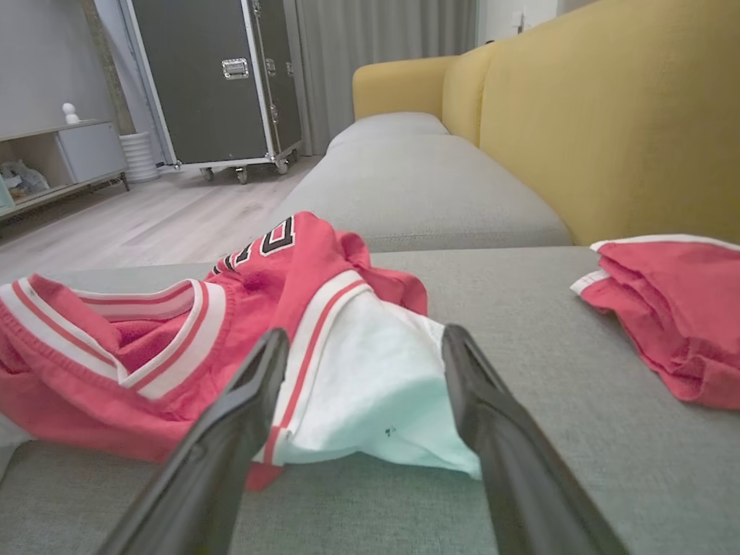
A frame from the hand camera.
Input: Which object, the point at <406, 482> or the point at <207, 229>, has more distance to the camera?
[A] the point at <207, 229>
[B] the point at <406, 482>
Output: A
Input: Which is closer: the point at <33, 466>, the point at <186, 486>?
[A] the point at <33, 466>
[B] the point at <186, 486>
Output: B
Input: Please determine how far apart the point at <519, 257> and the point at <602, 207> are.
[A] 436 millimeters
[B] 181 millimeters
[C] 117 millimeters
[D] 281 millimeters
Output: D
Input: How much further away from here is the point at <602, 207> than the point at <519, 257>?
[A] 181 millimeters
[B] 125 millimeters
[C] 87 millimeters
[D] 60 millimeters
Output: A
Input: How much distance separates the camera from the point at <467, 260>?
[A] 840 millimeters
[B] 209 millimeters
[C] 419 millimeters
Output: C
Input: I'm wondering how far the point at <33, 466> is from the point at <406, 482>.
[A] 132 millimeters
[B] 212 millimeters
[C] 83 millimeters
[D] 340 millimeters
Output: B
